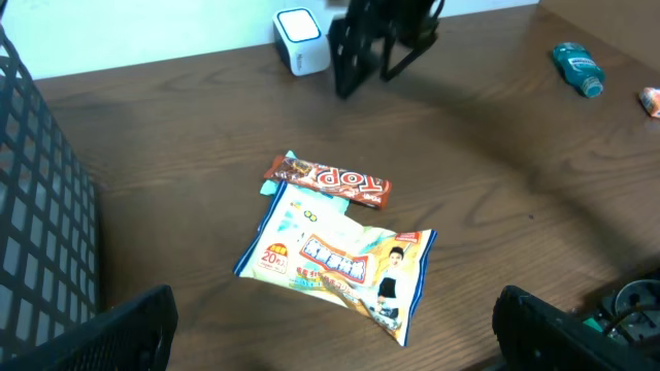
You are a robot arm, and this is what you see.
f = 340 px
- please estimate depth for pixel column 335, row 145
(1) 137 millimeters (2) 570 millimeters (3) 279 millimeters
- (2)
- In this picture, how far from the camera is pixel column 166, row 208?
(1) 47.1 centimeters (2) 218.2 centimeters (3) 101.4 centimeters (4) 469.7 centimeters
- (1)
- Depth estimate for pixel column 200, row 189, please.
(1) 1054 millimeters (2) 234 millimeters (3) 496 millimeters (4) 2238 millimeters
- (3)
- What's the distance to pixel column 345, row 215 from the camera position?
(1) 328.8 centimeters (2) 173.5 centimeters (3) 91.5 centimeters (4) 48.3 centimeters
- (4)
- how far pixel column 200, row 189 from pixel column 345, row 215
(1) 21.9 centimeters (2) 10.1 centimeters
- (1)
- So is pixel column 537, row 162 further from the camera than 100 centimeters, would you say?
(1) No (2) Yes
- (1)
